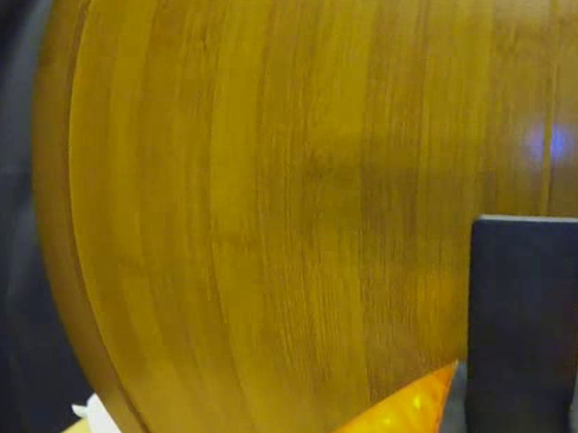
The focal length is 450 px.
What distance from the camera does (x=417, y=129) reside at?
0.468ft

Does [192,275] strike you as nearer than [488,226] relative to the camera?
No

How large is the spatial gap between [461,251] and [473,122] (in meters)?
0.052

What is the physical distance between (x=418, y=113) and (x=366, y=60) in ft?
0.094

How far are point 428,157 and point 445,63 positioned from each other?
0.038 meters

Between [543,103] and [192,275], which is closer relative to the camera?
[543,103]

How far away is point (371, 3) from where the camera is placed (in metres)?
0.139

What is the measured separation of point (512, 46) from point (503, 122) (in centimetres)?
3.1

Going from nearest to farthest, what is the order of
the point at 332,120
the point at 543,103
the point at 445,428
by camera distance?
the point at 445,428
the point at 543,103
the point at 332,120

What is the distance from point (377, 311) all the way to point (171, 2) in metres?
0.168

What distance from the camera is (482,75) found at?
0.425 ft

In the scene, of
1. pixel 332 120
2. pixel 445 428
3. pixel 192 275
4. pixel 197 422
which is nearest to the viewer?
pixel 445 428

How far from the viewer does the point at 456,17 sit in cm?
12.9

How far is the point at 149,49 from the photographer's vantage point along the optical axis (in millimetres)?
179

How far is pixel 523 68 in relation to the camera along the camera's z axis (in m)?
0.123

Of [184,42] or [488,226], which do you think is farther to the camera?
[184,42]

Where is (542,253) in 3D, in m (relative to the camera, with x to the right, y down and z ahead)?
(0.062, 0.012, 0.096)

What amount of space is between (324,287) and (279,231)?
0.030 metres

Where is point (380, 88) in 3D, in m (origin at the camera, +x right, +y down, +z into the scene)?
(0.030, -0.050, 0.144)

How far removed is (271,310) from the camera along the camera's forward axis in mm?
183

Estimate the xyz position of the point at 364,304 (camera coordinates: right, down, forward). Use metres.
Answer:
(0.027, 0.038, 0.167)

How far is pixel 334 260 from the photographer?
0.546 ft

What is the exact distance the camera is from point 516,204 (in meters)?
0.135
